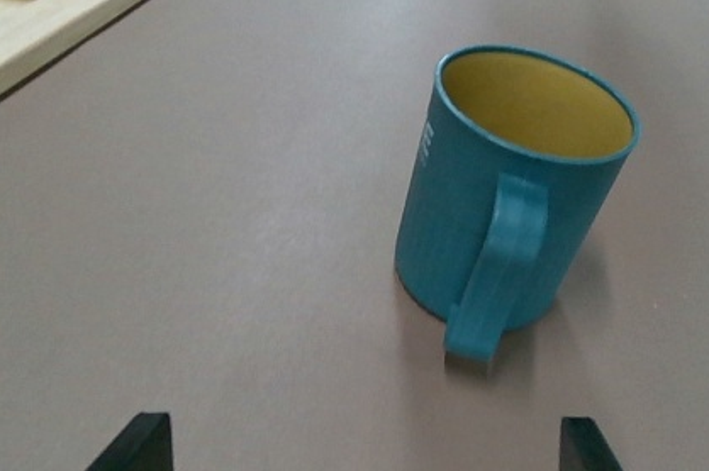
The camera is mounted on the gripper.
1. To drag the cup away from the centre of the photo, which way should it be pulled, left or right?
right
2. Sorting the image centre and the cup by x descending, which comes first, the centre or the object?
the object
